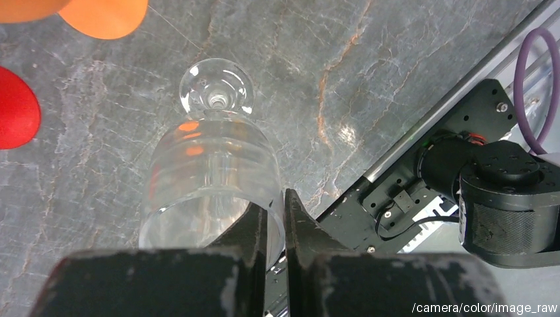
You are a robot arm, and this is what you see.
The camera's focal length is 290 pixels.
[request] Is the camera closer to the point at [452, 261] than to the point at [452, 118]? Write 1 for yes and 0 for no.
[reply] 1
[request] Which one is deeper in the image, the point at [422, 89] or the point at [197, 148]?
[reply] the point at [422, 89]
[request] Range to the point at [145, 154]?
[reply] about 277 mm
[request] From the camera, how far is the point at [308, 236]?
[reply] about 85 mm
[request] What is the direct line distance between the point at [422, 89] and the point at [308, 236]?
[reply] about 276 mm
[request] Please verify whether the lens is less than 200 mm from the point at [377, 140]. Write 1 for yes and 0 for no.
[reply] 0
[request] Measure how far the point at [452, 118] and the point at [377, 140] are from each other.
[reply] about 85 mm
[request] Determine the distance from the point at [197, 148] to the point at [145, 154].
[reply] about 182 mm
